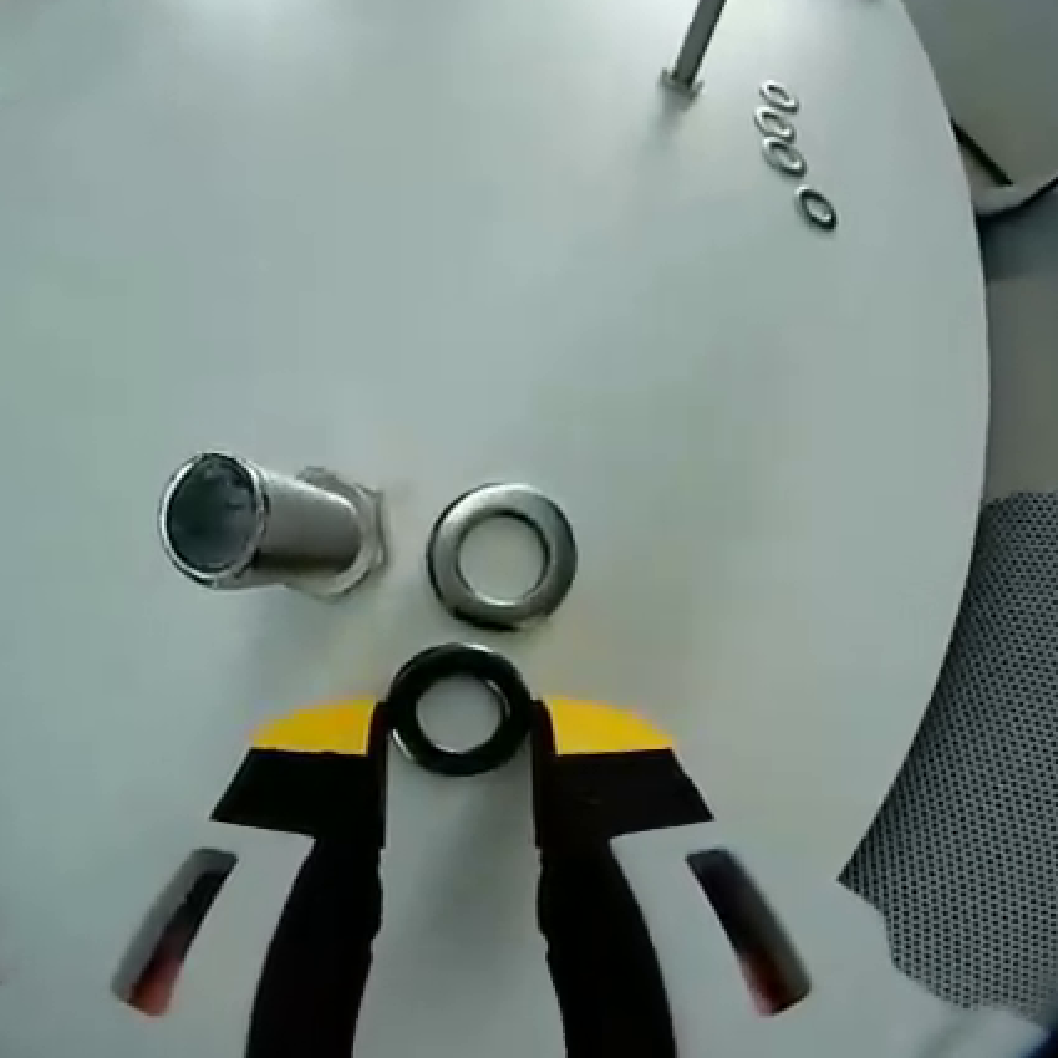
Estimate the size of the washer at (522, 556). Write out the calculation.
Real size: about 3.7 cm
Opposite edges: (426, 556), (576, 556)
Size in the image = 576 - 426 = 150 px
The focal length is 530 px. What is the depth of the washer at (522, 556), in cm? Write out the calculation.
Distance = focal length * real size / size in the image = 530 * 3.7 / 150 = 13.1 cm
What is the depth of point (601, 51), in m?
0.16
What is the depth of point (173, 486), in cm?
6.8
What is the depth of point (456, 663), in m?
0.12
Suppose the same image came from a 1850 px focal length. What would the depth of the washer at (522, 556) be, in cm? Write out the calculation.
Distance = focal length * real size / size in the image = 1850 * 3.7 / 150 = 45.6 cm
